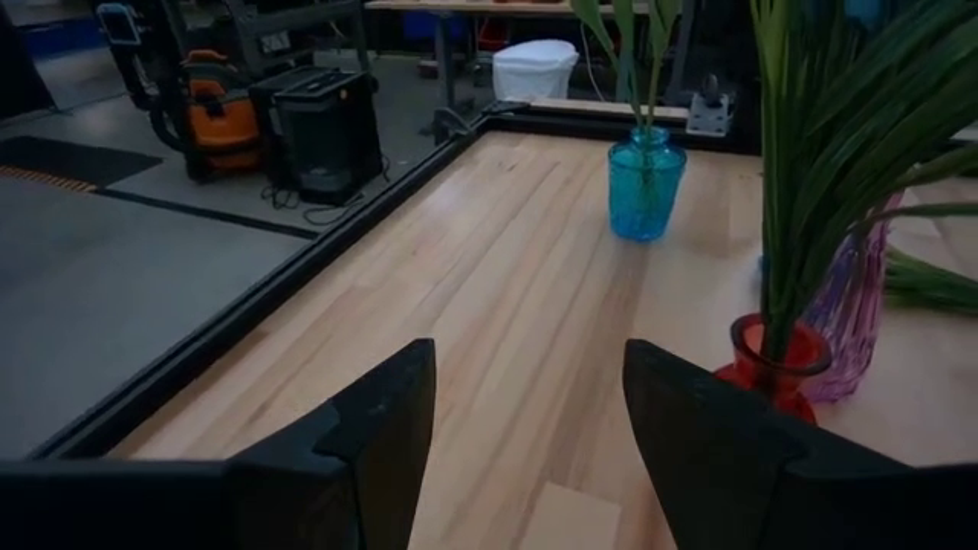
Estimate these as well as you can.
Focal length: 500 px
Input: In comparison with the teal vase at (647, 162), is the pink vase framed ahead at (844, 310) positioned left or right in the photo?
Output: right
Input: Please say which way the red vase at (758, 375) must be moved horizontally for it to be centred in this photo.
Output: left
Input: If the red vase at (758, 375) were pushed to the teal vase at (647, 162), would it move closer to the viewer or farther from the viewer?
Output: farther
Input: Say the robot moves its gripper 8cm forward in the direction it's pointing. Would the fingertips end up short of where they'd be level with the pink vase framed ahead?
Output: Yes.
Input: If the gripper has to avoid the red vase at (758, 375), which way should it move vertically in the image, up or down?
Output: up
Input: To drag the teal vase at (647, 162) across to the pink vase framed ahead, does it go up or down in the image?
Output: down
